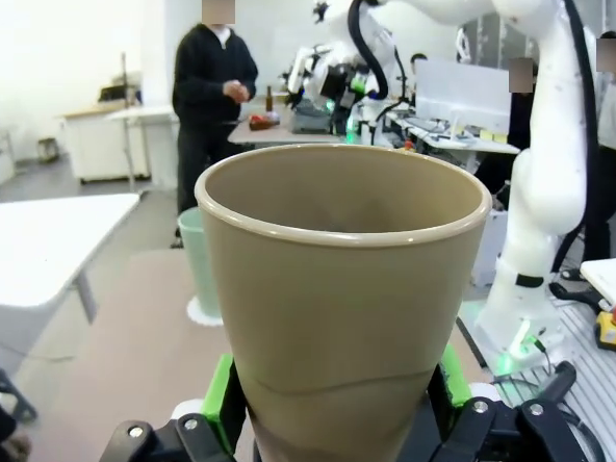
Question: What is the depth value of the surface at 406,285? (Unit: cm)
Answer: 7.1

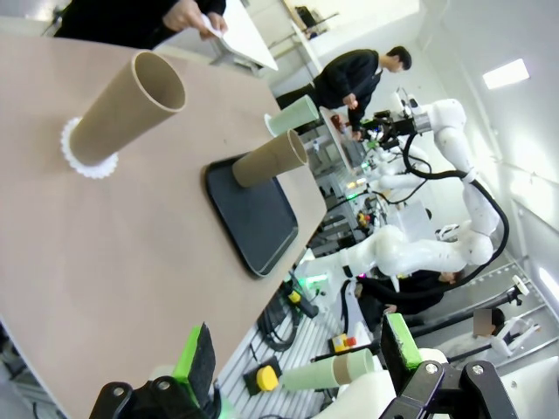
Question: What is the depth value of the surface at 205,56? (Unit: cm)
Answer: 293.2

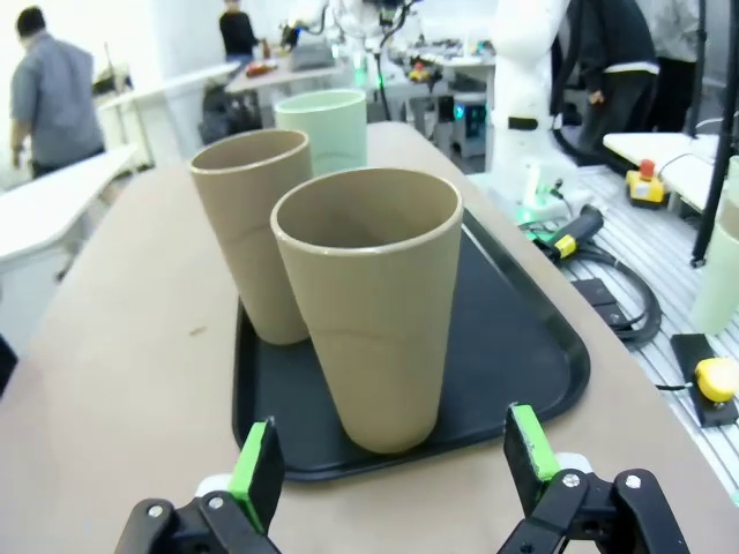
Question: What is the depth value of the surface at 315,522? (Unit: cm)
Answer: 22.2

